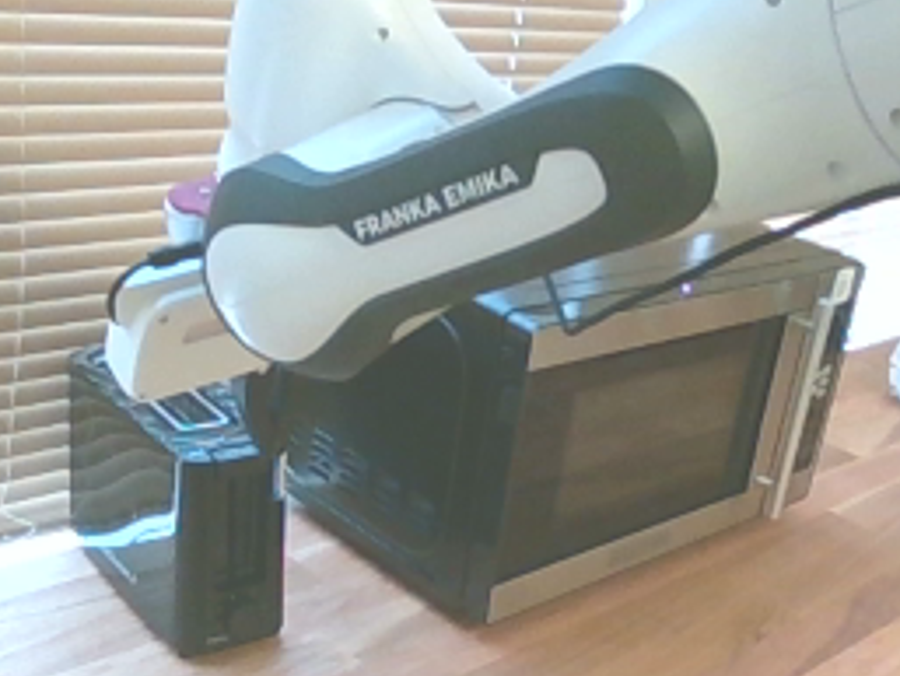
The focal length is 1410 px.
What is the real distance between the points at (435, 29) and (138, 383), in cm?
25.1
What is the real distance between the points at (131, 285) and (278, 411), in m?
0.161
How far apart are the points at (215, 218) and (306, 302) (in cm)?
5.6
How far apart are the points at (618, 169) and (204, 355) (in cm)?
35.6
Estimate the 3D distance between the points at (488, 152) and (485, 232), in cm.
3.1
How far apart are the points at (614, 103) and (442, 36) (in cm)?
19.7
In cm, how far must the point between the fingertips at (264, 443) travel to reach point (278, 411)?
4.3
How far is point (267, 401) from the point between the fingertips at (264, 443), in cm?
5.7
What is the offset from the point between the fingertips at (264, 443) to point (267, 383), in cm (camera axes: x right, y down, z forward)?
1.4, -3.3, -6.4
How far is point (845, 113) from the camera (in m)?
0.447
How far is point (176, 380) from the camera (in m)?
0.761
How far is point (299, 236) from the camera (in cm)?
55.6
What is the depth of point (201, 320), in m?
0.740
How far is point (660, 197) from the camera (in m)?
0.470
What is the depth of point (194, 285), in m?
0.723
